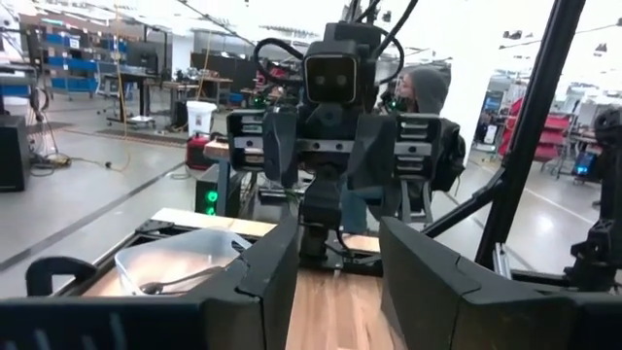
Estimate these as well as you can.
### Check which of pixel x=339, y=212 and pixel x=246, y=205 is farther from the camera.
pixel x=246, y=205

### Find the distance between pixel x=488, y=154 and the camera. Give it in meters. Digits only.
5.27

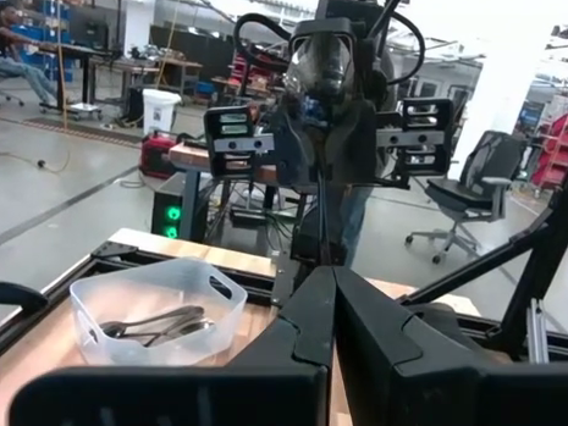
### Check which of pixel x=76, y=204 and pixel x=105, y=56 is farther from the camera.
pixel x=105, y=56

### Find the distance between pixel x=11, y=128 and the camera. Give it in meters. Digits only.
4.55

